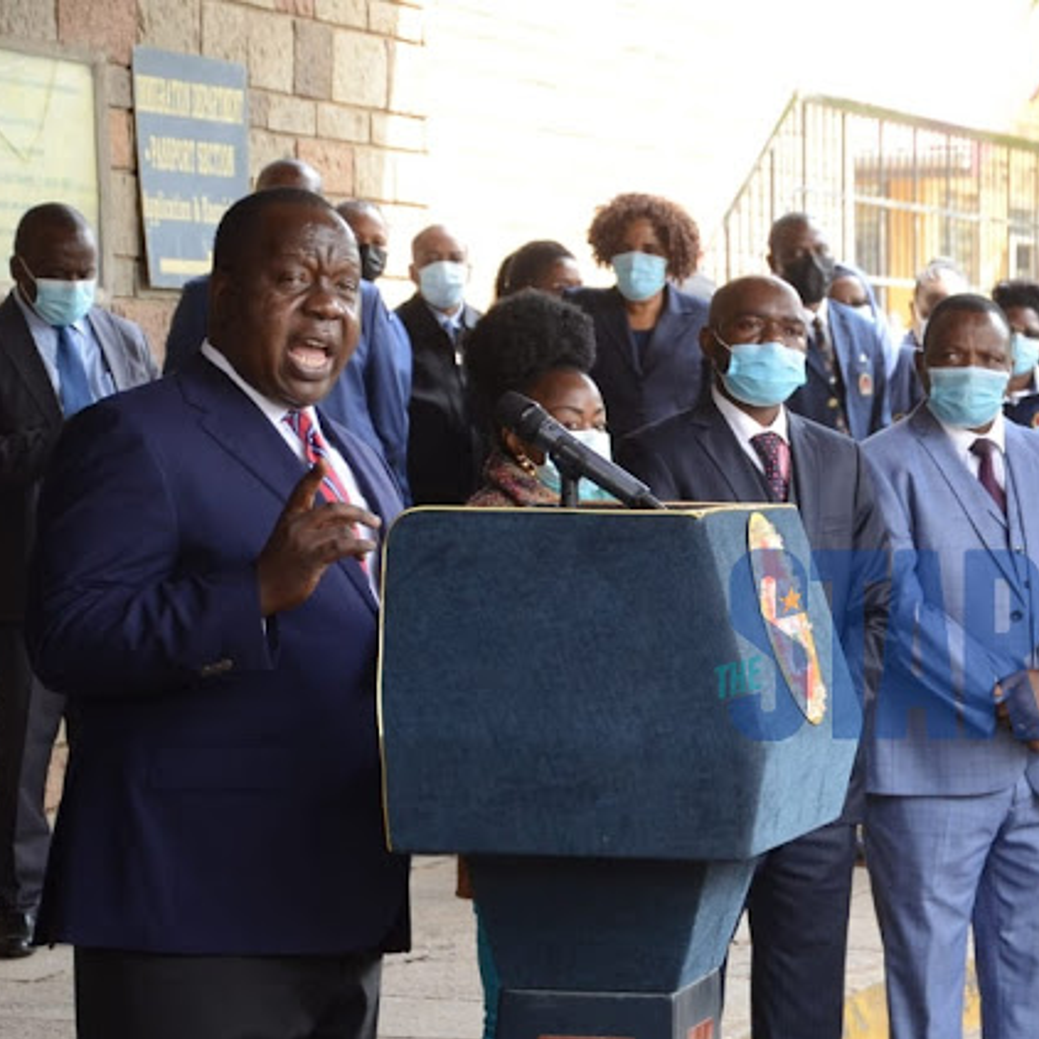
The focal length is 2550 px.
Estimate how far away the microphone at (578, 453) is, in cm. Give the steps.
Edge pixels: (505, 396), (655, 509)
Physical size across the line of sight ≈ 23.9 cm
Apparent size = √((655 − 505)² + (509 − 396)²) = 188 px
Distance from the camera = focal length × physical size / apparent size = 2550 × 23.9 / 188 = 324.2 cm
